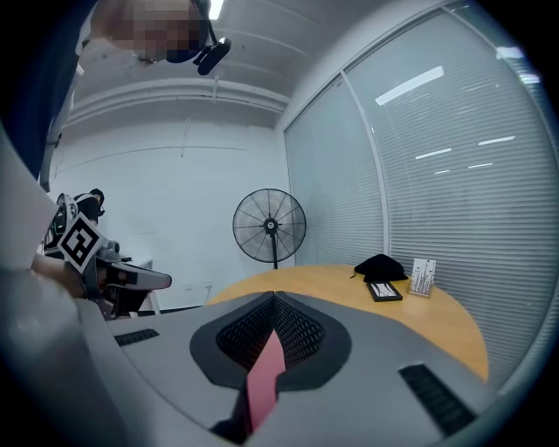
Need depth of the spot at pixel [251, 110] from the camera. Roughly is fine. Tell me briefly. It's roughly 158cm from the lens.
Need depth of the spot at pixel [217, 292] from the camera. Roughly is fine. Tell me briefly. It's roughly 139cm from the lens.
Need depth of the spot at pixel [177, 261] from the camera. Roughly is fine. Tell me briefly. It's roughly 123cm from the lens.
